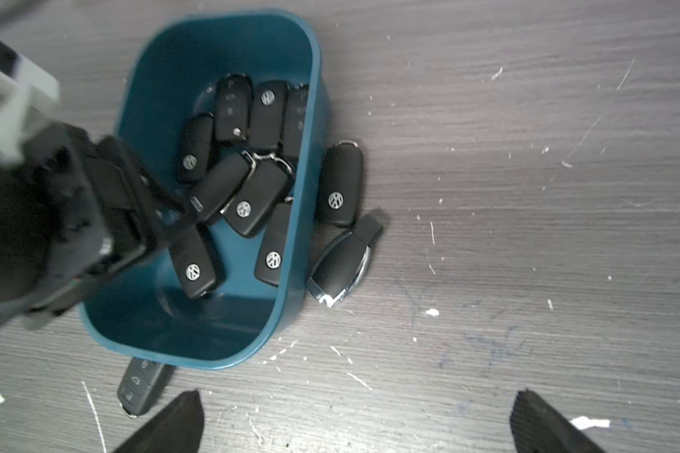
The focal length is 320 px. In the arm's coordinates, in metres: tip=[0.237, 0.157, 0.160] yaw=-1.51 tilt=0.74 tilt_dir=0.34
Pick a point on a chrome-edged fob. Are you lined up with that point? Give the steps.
Chrome-edged fob: at (345, 264)
Going straight down, the gripper lands at: (419, 346)
Gap right in the image ≈ -0.054 m
Gap up in the image ≈ 0.055 m
Image right, in the arm's axes = (cos(yaw), sin(yaw)) = (cos(-1.51), sin(-1.51)) = (0.061, -0.998)
Image up, in the arm's axes = (-sin(yaw), cos(yaw)) = (0.998, 0.061)
Move = gap right × image right + gap up × image up = -0.054 × (0.061, -0.998) + 0.055 × (0.998, 0.061) = (0.052, 0.057) m
New position = tip + move = (0.237, 0.157) + (0.052, 0.057) = (0.289, 0.214) m
Distance to move = √(0.052² + 0.057²) = 0.077 m
Lined up (within 0.02 m)? 0.077 ≥ 0.02, so no
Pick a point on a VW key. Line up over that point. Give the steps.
VW key: at (340, 184)
Going straight down, the gripper lands at: (419, 346)
Gap right in the image ≈ -0.058 m
Gap up in the image ≈ 0.117 m
Image right, in the arm's axes = (cos(yaw), sin(yaw)) = (cos(-1.51), sin(-1.51)) = (0.061, -0.998)
Image up, in the arm's axes = (-sin(yaw), cos(yaw)) = (0.998, 0.061)
Move = gap right × image right + gap up × image up = -0.058 × (0.061, -0.998) + 0.117 × (0.998, 0.061) = (0.113, 0.065) m
New position = tip + move = (0.237, 0.157) + (0.113, 0.065) = (0.350, 0.222) m
Distance to move = √(0.113² + 0.065²) = 0.130 m
Already lined up (within 0.02 m)? 0.130 ≥ 0.02, so no
